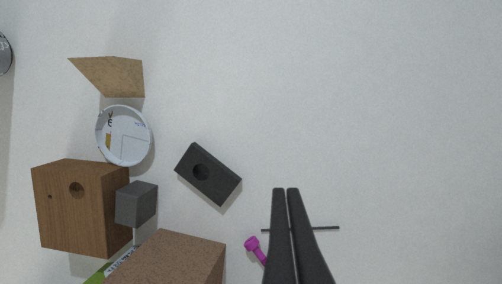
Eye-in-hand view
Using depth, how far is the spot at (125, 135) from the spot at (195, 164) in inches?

3.4 inches.

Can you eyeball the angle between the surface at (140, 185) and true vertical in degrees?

0 deg.

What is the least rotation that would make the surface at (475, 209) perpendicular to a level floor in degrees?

90 deg.

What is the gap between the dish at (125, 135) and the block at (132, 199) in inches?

0.7 inches.

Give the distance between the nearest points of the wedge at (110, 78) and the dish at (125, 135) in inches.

0.3 inches.

